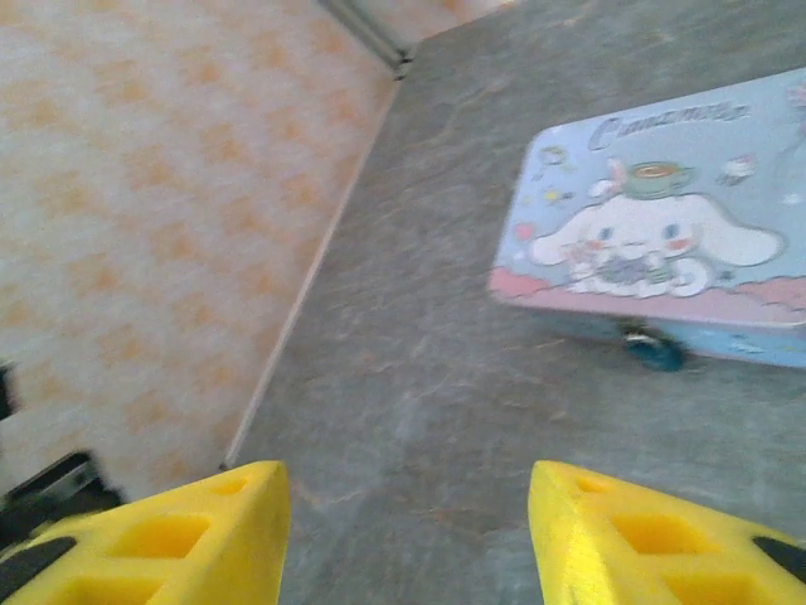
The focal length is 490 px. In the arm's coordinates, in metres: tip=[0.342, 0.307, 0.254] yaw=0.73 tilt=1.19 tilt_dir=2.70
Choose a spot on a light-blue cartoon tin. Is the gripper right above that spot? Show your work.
Light-blue cartoon tin: at (655, 240)
Where the gripper would land: (749, 560)
Error right in the picture: about 0.023 m (measured parallel to the ground, though from here the point appears left of the landing spot)
Error up in the picture: about 0.139 m
Picture right, in the arm's axes = (cos(yaw), sin(yaw)) = (cos(0.73), sin(0.73)) = (0.745, 0.667)
Picture up, in the arm's axes = (-sin(yaw), cos(yaw)) = (-0.667, 0.745)
Move = error right * picture right + error up * picture up = 0.023 * (0.745, 0.667) + 0.139 * (-0.667, 0.745) = (-0.076, 0.119) m
Goal = tip + move = (0.342, 0.307) + (-0.076, 0.119) = (0.266, 0.426) m
Length of the move = sqrt((-0.076)^2 + 0.119^2) = 0.141 m
Lined up (within 0.02 m)? 0.141 >= 0.02, so no
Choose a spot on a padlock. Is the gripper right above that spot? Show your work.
Padlock: at (655, 351)
Where the gripper would land: (749, 560)
Error right in the picture: about -0.006 m
Error up in the picture: about 0.103 m
Picture right, in the arm's axes = (cos(yaw), sin(yaw)) = (cos(0.73), sin(0.73)) = (0.745, 0.667)
Picture up, in the arm's axes = (-sin(yaw), cos(yaw)) = (-0.667, 0.745)
Move = error right * picture right + error up * picture up = -0.006 * (0.745, 0.667) + 0.103 * (-0.667, 0.745) = (-0.073, 0.073) m
Goal = tip + move = (0.342, 0.307) + (-0.073, 0.073) = (0.269, 0.380) m
Length of the move = sqrt((-0.073)^2 + 0.073^2) = 0.103 m
Lined up (within 0.02 m)? 0.103 >= 0.02, so no
